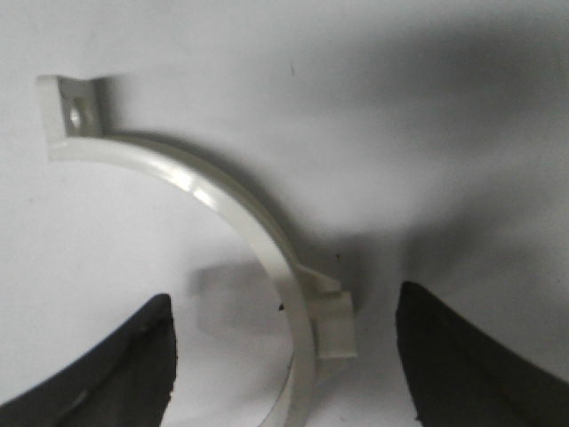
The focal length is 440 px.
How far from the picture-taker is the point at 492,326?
13.6cm

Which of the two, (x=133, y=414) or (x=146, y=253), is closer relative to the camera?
(x=133, y=414)

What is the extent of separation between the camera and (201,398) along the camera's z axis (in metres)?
0.142

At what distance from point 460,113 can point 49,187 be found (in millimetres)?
124

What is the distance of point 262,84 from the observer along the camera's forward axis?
126 millimetres

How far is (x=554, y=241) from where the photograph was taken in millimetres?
131

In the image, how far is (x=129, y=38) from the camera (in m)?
0.125

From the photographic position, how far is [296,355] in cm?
12.1

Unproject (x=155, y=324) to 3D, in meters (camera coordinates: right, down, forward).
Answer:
(-0.028, 0.027, 0.097)

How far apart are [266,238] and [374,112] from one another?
49 millimetres

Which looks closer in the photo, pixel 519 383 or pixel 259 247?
pixel 519 383

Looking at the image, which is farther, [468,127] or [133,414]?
[468,127]

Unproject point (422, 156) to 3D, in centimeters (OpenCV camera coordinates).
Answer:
(4.1, -1.4, 12.9)

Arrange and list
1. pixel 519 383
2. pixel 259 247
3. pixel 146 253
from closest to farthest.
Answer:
pixel 519 383
pixel 259 247
pixel 146 253

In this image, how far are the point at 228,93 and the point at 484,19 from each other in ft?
0.244

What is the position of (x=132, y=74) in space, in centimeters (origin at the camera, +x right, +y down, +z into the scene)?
(-4.3, -3.7, 12.7)

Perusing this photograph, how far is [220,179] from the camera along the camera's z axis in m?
0.117

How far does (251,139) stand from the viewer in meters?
0.129

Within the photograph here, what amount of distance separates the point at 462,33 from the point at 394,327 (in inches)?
3.49

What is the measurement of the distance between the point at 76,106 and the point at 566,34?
0.445ft

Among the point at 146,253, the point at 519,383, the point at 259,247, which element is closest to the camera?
the point at 519,383

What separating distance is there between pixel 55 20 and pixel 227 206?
75mm

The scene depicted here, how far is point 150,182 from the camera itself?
13.2 cm
